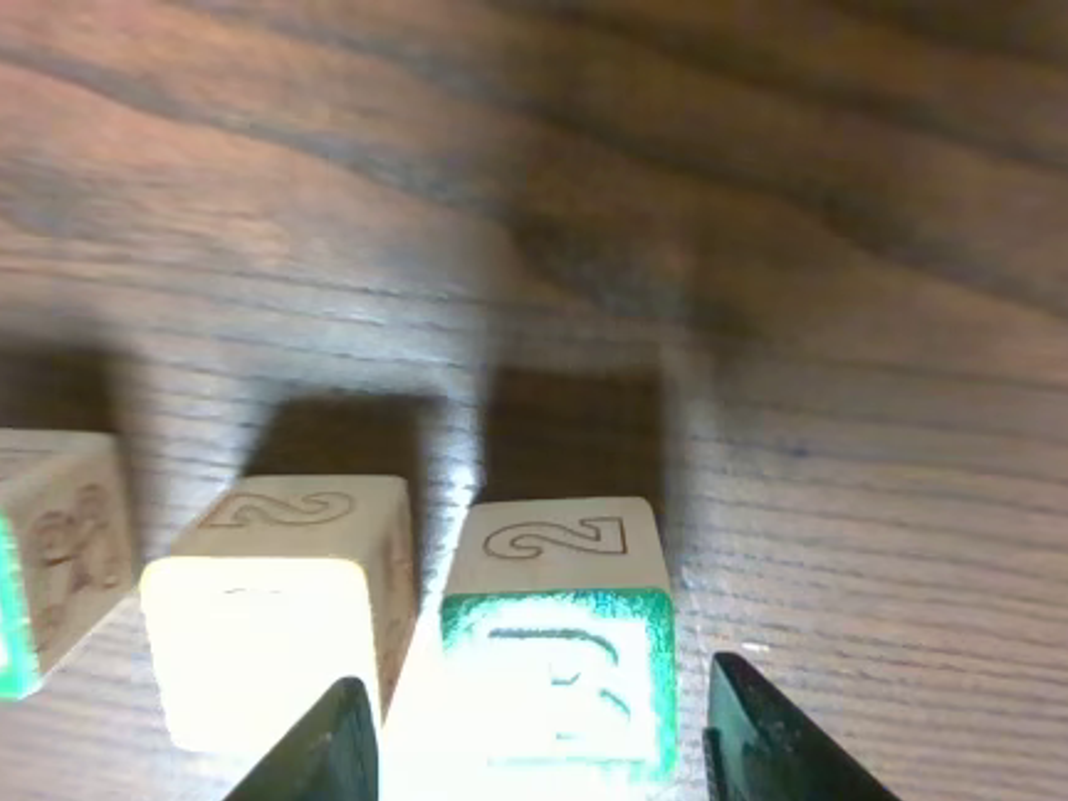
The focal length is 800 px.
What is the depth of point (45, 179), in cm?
11.8
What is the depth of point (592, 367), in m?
0.12
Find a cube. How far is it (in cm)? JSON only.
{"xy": [557, 614], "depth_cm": 9.9}
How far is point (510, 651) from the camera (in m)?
0.10
